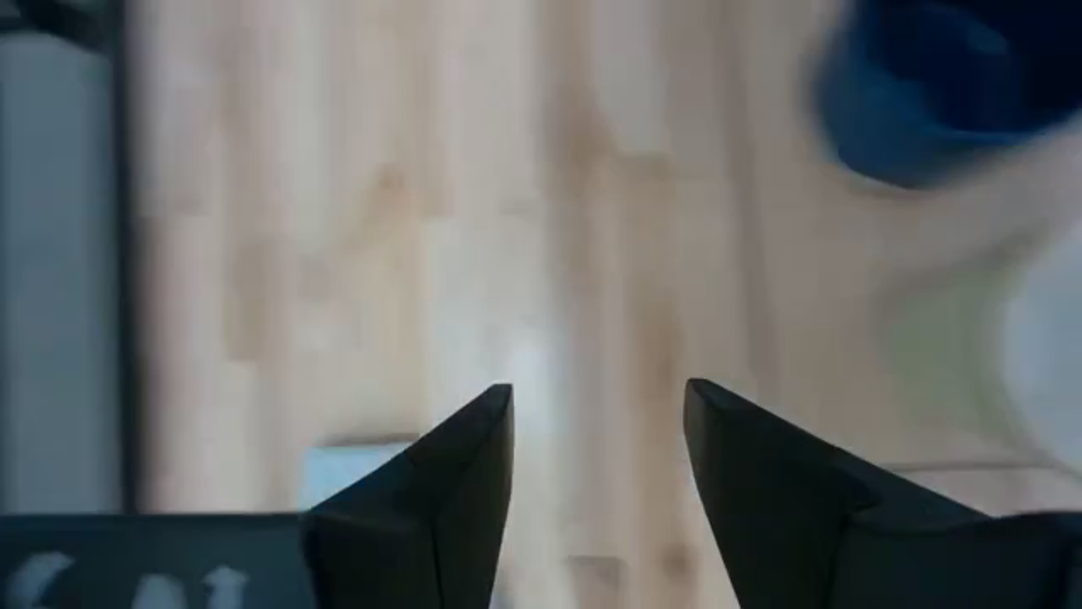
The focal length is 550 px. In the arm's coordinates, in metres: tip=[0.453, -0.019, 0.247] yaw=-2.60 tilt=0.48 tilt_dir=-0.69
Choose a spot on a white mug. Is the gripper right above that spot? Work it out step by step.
White mug: pixel (1038, 340)
Spot straight below the gripper: (629, 377)
Error right in the picture: about 0.208 m
Error up in the picture: about 0.018 m
Picture right, in the arm's axes = (cos(yaw), sin(yaw)) = (cos(-2.60), sin(-2.60)) = (-0.857, -0.516)
Picture up, in the arm's axes = (-sin(yaw), cos(yaw)) = (0.516, -0.857)
Move = error right * picture right + error up * picture up = 0.208 * (-0.857, -0.516) + 0.018 * (0.516, -0.857) = (-0.169, -0.123) m
Target = tip + move = (0.453, -0.019) + (-0.169, -0.123) = (0.284, -0.142) m
Length of the move = sqrt((-0.169)^2 + (-0.123)^2) = 0.209 m
Lined up (within 0.02 m)? 0.209 >= 0.02, so no
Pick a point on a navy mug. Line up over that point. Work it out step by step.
Navy mug: pixel (947, 85)
Spot straight below the gripper: (629, 377)
Error right in the picture: about 0.187 m
Error up in the picture: about 0.168 m
Picture right, in the arm's axes = (cos(yaw), sin(yaw)) = (cos(-2.60), sin(-2.60)) = (-0.857, -0.516)
Picture up, in the arm's axes = (-sin(yaw), cos(yaw)) = (0.516, -0.857)
Move = error right * picture right + error up * picture up = 0.187 * (-0.857, -0.516) + 0.168 * (0.516, -0.857) = (-0.074, -0.240) m
Target = tip + move = (0.453, -0.019) + (-0.074, -0.240) = (0.379, -0.259) m
Length of the move = sqrt((-0.074)^2 + (-0.240)^2) = 0.251 m
Lined up before the move (within 0.02 m)? 0.251 >= 0.02, so no
